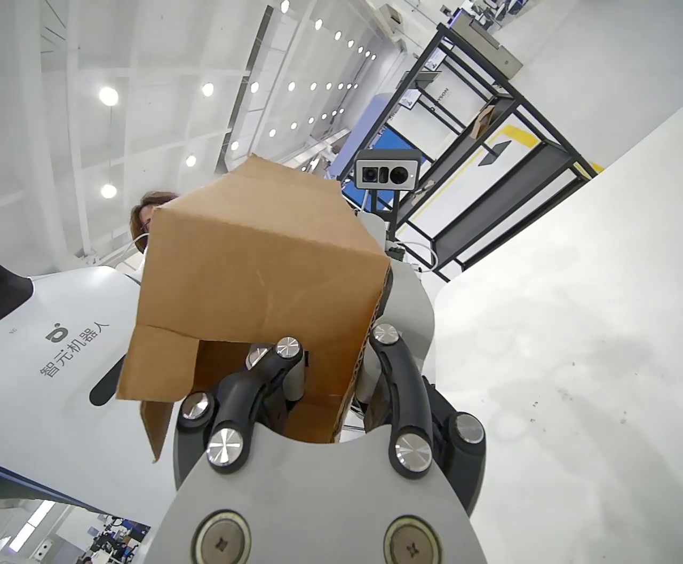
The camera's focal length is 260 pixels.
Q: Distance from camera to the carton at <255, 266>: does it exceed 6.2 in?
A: No.
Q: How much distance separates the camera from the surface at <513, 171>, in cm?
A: The depth is 126.1 cm.
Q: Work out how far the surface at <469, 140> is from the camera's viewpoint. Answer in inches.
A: That's 43.1 in.
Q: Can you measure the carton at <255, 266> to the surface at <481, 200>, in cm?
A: It's about 163.5 cm.
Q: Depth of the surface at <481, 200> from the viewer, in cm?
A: That's 138.3 cm.
